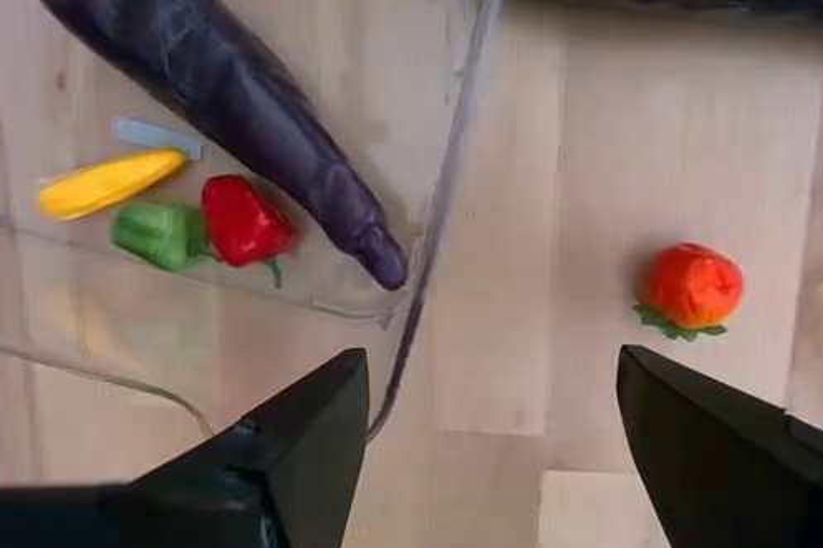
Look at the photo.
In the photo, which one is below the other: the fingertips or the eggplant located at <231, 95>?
In the photo, the fingertips are below the eggplant located at <231, 95>.
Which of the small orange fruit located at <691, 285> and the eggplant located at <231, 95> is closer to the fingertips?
The small orange fruit.
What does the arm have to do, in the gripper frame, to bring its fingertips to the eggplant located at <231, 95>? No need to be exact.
In the end effector's own frame, reaching the eggplant located at <231, 95> takes a move of 8 centimetres to the left, 5 centimetres up and 10 centimetres forward.
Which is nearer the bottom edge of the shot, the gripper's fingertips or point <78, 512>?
Point <78, 512> is nearer the bottom of the shot than the gripper's fingertips.
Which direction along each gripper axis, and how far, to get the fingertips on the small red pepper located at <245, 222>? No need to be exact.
Left by 8 centimetres, up by 1 centimetre, forward by 11 centimetres.
